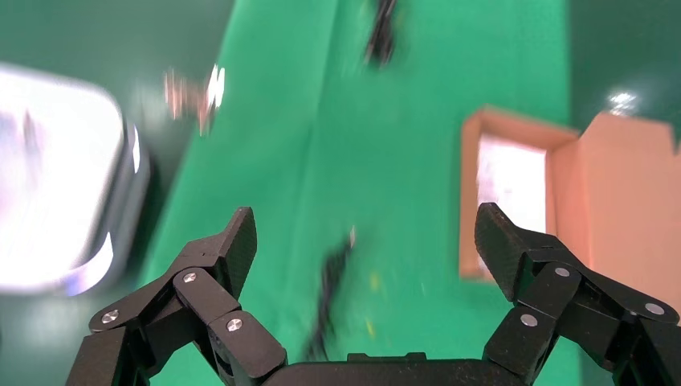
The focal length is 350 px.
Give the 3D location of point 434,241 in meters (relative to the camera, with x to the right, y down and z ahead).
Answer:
(0.124, 0.061, 0.475)

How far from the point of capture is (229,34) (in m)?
0.449

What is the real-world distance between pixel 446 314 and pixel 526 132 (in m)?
0.307

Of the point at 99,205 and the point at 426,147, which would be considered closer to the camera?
the point at 99,205

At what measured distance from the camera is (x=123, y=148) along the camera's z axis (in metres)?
0.389

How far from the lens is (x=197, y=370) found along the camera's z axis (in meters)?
0.372

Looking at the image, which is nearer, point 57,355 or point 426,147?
point 57,355

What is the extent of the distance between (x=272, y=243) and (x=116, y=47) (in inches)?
11.57

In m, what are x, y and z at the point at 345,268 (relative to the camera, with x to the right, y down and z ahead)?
(0.004, 0.088, 0.435)

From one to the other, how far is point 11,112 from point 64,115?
4.6cm

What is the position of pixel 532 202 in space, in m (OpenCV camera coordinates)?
(0.289, 0.008, 0.532)

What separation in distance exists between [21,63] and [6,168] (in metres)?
0.121

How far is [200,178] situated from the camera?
407mm

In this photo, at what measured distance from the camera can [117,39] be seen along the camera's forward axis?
16.15 inches

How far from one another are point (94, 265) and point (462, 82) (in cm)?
54.2

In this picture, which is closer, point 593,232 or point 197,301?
point 197,301

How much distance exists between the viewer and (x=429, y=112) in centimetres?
51.5

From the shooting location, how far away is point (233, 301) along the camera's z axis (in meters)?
0.089

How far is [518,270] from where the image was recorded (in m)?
0.114

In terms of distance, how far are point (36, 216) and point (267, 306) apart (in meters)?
0.253

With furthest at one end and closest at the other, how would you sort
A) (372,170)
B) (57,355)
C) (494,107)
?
(494,107) > (372,170) > (57,355)

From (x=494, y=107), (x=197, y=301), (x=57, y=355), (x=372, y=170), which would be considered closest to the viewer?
(x=197, y=301)

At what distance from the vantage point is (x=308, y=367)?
0.223 feet
